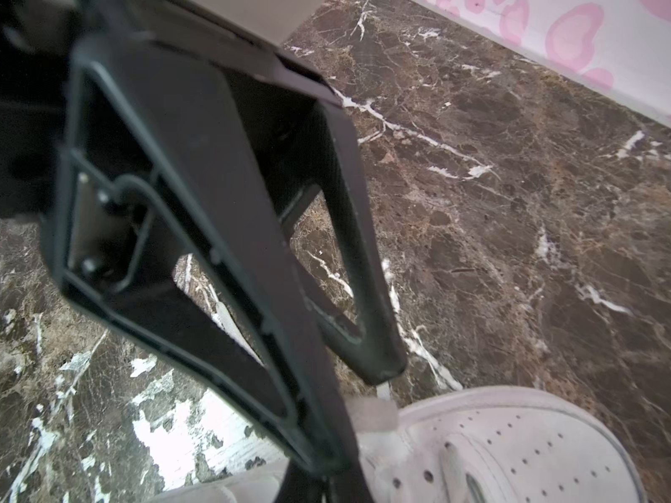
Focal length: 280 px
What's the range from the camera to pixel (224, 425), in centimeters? Somewhere near 19.8 centimeters.
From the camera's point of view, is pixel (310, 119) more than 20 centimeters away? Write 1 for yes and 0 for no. 0
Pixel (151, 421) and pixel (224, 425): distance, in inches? My estimate is 2.4 inches.
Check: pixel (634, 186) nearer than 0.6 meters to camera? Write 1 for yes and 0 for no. 1
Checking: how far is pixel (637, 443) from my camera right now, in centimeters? 17.0 centimeters or so.
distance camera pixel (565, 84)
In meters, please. Roughly 0.314 meters.
